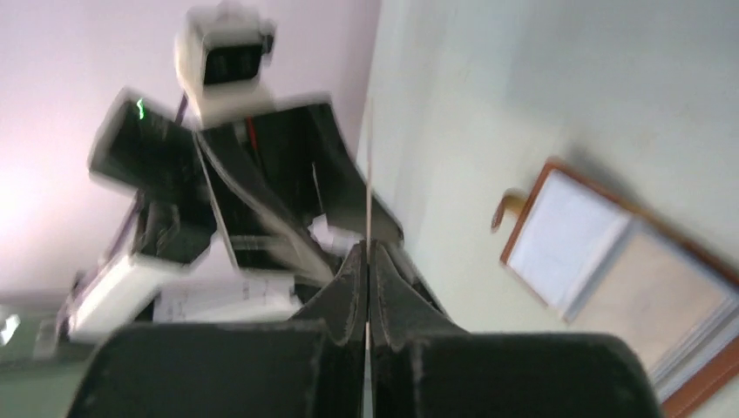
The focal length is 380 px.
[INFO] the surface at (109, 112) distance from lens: 61.2 centimetres.
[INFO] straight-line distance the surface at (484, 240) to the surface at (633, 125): 16.7 centimetres.
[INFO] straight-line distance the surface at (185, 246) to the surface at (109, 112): 41.6 centimetres.
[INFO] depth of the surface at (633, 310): 21.8 centimetres.
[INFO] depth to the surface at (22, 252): 66.9 centimetres.
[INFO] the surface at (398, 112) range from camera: 52.5 centimetres.
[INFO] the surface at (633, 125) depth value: 23.0 centimetres.
